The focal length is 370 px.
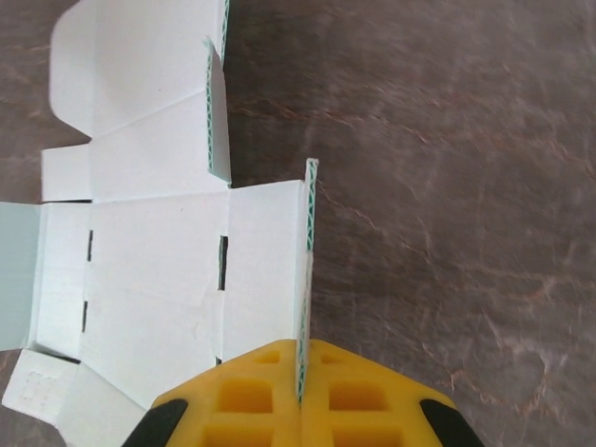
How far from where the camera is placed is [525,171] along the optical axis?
6.67 inches

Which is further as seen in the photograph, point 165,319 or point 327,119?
point 327,119

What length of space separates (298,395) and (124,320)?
156 mm

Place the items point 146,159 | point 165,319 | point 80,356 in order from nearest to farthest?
point 165,319 → point 146,159 → point 80,356

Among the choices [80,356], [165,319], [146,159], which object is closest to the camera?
[165,319]

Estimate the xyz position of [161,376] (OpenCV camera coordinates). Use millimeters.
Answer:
(-61, 68, 166)

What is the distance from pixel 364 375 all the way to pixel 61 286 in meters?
0.237

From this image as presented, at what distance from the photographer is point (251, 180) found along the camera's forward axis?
0.702ft

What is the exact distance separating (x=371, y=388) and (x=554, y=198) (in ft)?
0.474

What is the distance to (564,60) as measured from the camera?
0.555 feet

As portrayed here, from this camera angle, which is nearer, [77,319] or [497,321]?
[497,321]

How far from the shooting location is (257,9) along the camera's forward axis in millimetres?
226

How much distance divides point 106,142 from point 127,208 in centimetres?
5.2

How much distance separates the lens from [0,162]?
0.931 feet

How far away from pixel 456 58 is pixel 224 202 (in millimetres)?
139

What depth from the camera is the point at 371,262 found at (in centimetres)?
18.7

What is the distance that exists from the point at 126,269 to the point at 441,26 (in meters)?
0.207

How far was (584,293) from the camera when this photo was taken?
0.515 ft

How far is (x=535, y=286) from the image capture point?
16.3 cm

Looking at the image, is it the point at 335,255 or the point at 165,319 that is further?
the point at 335,255

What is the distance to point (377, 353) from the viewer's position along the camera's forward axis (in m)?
0.181

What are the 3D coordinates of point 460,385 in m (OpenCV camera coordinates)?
(0.074, 0.074, 0.168)

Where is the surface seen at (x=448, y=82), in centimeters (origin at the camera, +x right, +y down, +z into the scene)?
(7.6, -7.1, 18.5)
